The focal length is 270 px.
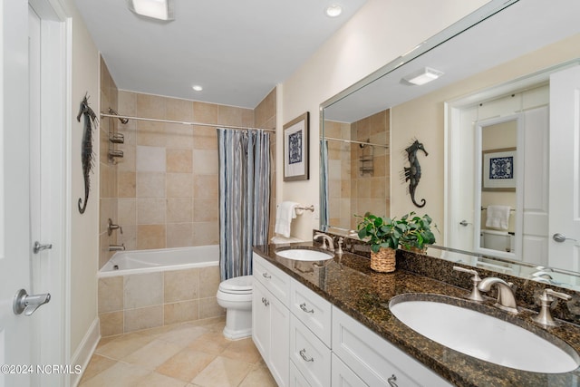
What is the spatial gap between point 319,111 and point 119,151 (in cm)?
222

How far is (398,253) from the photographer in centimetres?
144

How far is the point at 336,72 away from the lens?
1.97 metres

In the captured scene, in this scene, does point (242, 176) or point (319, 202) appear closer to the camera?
point (319, 202)

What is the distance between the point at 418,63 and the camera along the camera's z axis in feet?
4.46

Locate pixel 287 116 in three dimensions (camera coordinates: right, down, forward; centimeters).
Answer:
(-2, -79, 274)

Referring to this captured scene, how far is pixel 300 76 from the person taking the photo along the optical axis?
249cm

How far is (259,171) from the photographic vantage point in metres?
2.92

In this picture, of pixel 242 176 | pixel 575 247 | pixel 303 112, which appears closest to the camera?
pixel 575 247

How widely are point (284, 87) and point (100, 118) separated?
1.74 metres

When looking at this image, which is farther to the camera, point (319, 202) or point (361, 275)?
point (319, 202)

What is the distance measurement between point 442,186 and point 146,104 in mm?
3317

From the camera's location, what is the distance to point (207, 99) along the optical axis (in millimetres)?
3410

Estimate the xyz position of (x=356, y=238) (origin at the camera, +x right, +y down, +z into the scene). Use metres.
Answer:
(0.45, 0.30, 1.80)

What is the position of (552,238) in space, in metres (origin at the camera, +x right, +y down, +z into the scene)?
(0.87, 0.15, 0.89)

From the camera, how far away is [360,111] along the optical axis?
178 centimetres

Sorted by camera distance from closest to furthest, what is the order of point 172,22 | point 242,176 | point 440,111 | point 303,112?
1. point 440,111
2. point 172,22
3. point 303,112
4. point 242,176

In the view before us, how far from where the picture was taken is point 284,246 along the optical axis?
6.62 feet

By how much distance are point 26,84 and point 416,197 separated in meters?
1.56

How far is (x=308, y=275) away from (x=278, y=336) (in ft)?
1.74

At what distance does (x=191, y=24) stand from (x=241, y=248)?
6.60 feet

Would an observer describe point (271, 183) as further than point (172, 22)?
Yes

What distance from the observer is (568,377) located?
0.57 m
